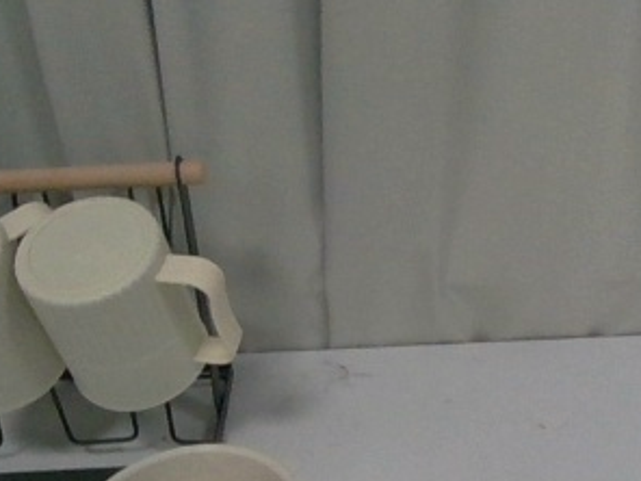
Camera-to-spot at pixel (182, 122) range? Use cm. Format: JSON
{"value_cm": 55.1}

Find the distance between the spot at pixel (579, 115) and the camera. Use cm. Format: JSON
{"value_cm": 55.2}

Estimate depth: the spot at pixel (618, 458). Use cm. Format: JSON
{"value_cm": 51.5}

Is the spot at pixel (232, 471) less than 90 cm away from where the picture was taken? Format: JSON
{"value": true}

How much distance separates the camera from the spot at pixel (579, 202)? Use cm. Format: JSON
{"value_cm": 58.2}

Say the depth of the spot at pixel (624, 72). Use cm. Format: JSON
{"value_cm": 53.8}

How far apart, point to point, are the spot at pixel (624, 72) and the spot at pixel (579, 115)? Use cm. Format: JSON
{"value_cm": 3.7}

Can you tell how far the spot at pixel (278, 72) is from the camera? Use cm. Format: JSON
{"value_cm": 54.4}

